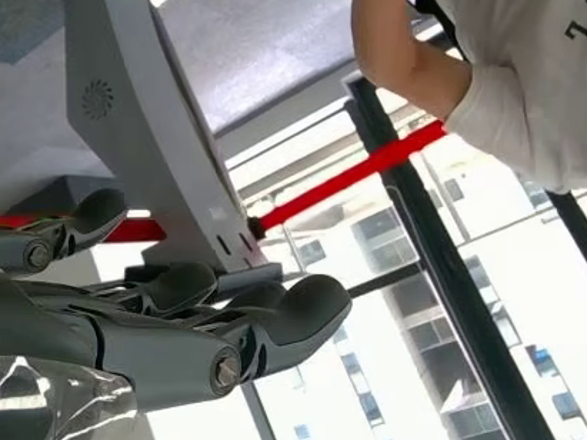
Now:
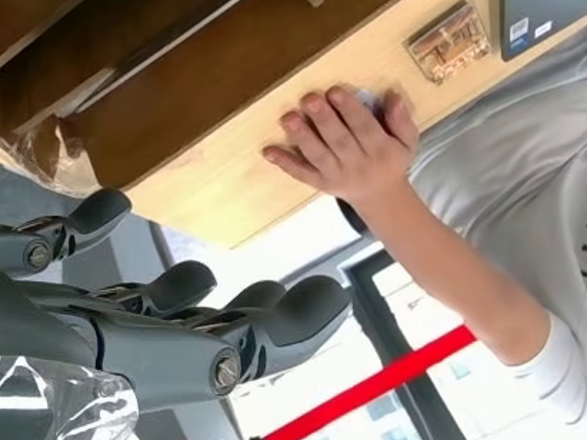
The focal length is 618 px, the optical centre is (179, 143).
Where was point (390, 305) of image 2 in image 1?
[390, 118]
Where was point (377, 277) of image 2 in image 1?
[380, 92]
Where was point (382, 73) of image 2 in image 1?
out of view
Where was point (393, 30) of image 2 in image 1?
out of view
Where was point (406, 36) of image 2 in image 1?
out of view
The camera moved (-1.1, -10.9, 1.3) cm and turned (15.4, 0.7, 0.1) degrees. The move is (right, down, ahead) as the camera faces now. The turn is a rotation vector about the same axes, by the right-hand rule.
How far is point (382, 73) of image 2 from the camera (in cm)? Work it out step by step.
Match in image 1: out of view, so can't triangulate
Depth by eye ~ 51.0 cm
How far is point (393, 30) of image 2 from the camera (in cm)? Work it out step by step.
Match in image 1: out of view, so can't triangulate
Depth by eye ~ 46.9 cm
